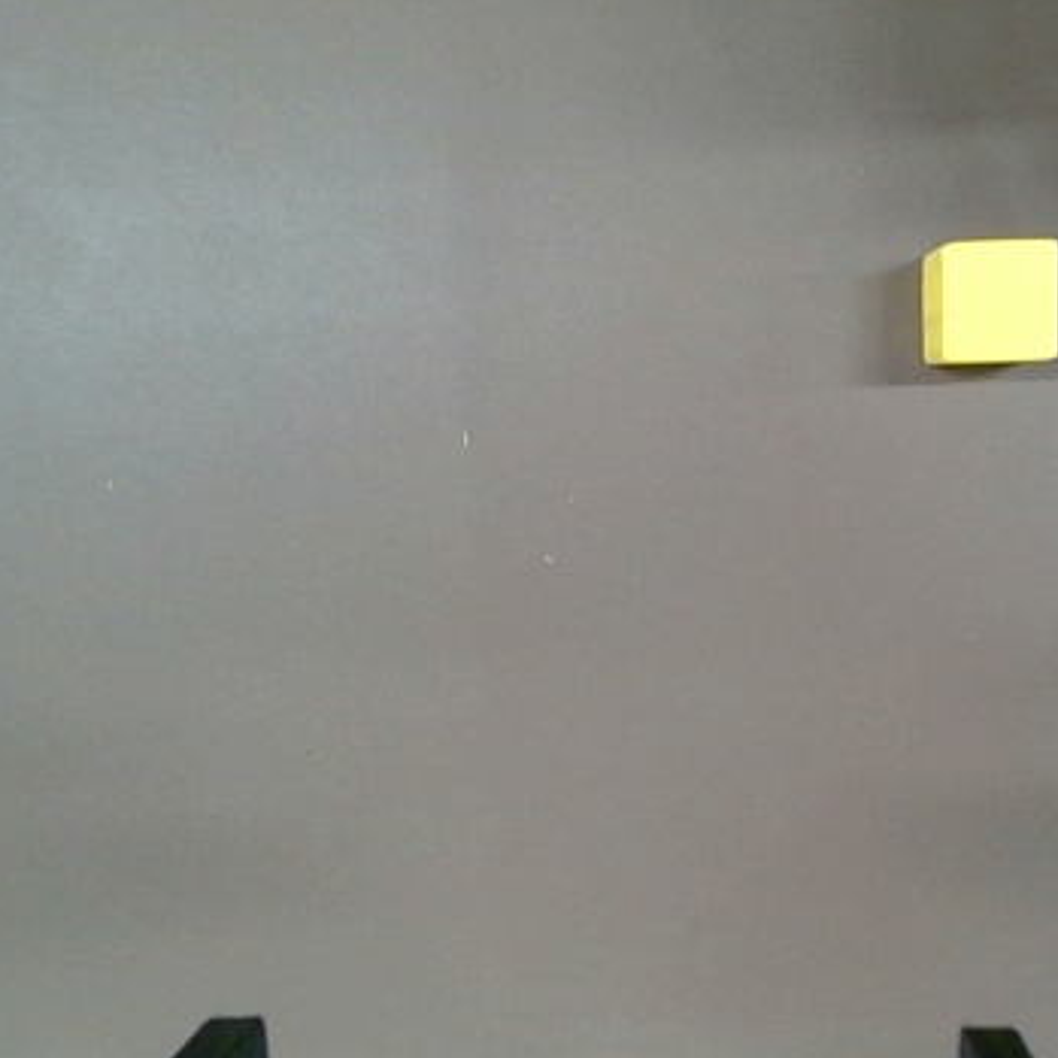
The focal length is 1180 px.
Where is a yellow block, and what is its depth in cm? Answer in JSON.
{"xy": [986, 289], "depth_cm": 48.8}
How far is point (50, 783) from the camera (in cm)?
58.7
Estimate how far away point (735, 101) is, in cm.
52.1
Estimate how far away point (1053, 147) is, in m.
0.523
